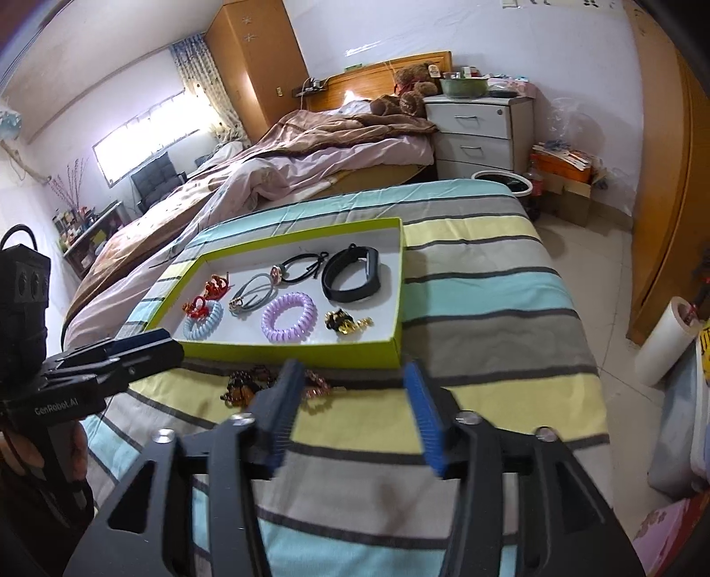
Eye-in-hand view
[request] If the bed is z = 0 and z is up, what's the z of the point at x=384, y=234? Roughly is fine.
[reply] approximately 16 millimetres
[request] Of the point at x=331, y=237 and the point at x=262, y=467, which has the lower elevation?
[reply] the point at x=331, y=237
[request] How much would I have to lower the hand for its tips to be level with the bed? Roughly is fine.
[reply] approximately 51 millimetres
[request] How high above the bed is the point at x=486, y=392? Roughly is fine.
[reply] approximately 0 millimetres
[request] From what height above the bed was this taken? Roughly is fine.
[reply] approximately 163 millimetres
